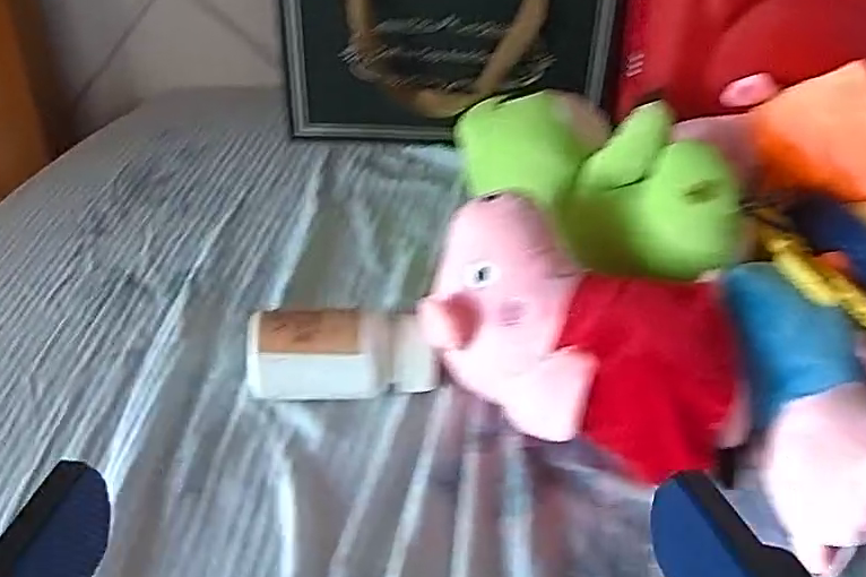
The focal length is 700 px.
So in this shot, is the green plush right or left of the dark green gift box seen at <446, 54>?
right
In this gripper camera view, is the white bottle too wide to fit between fingers that open to 4 inches? Write 1 for yes and 0 for no.
0
In the frame, which way do you look from the white bottle to find the red carry case seen at <773, 9>: down or up?
up
